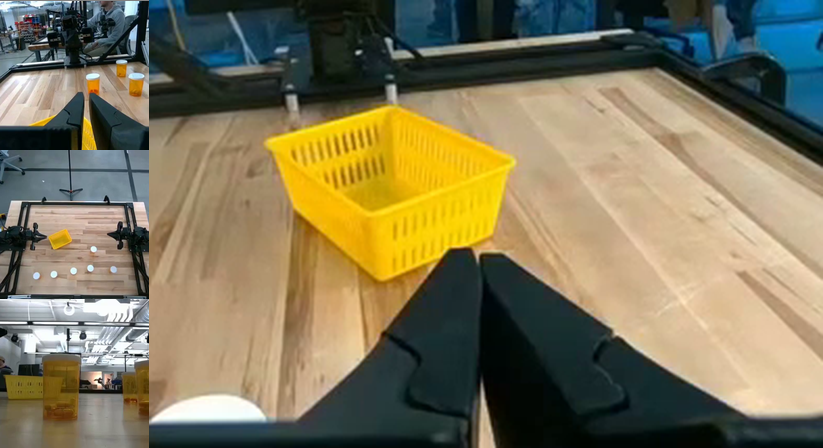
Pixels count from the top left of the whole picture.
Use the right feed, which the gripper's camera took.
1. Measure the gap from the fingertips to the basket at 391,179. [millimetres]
~430 mm
